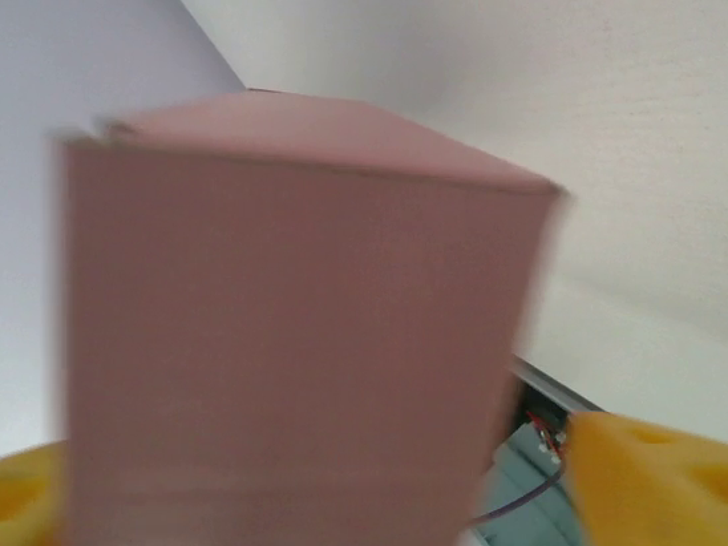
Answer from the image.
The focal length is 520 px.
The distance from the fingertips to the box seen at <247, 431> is 4 cm.
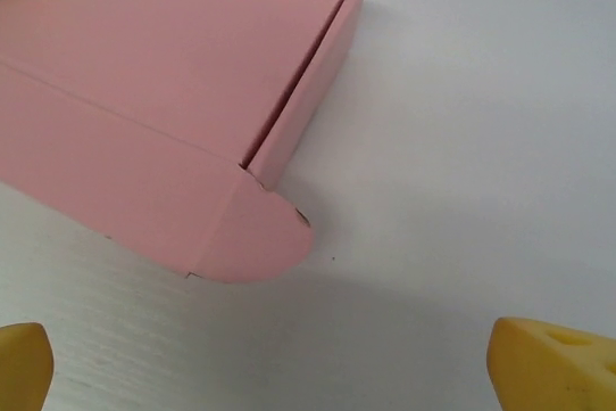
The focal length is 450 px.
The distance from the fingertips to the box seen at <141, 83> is 10 cm.
